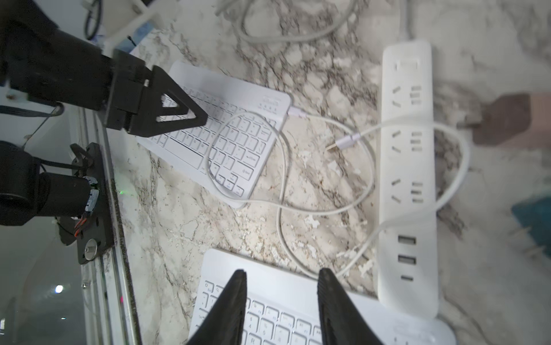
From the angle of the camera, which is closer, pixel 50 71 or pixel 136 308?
pixel 50 71

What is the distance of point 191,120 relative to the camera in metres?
0.235

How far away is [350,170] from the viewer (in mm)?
206

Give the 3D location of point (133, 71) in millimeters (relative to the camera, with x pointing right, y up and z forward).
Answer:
(-128, 83, 171)

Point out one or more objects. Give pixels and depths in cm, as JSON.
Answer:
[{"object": "power strip", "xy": [408, 167], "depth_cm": 16.5}]

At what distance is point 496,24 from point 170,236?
1.420 feet

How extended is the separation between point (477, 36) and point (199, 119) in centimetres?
30.3

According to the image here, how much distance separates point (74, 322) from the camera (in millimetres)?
302

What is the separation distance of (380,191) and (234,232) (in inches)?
6.61

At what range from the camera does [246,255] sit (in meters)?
0.228

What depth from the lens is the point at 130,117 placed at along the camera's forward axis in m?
0.181

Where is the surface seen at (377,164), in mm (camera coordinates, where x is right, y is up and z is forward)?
(101, 7, 194)

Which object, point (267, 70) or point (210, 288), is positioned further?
point (267, 70)

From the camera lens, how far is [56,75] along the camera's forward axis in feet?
0.481

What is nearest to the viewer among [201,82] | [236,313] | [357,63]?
[236,313]

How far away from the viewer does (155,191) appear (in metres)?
0.301

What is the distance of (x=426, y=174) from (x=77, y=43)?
0.301 m

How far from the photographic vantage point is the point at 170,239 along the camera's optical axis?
0.272m
